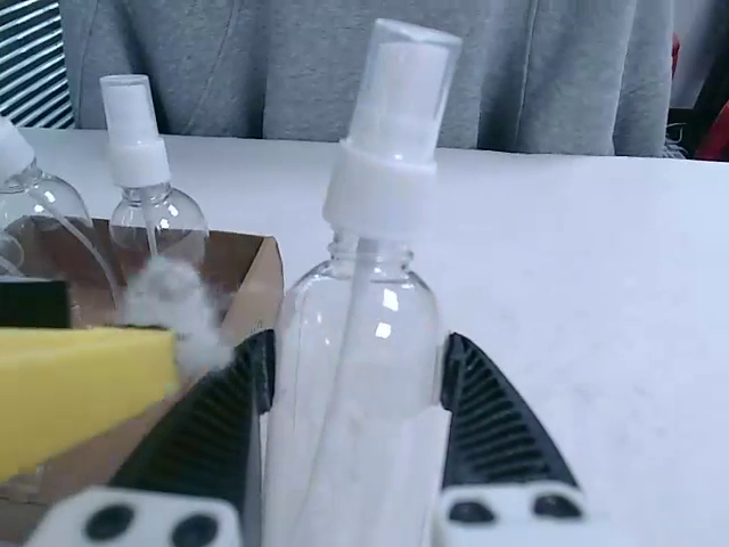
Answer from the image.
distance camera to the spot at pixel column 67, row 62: 18 inches
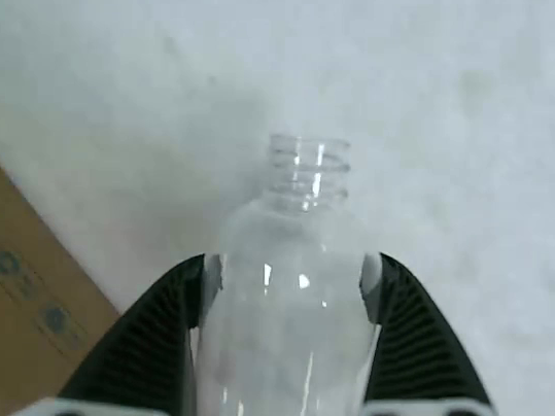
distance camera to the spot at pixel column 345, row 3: 5 inches
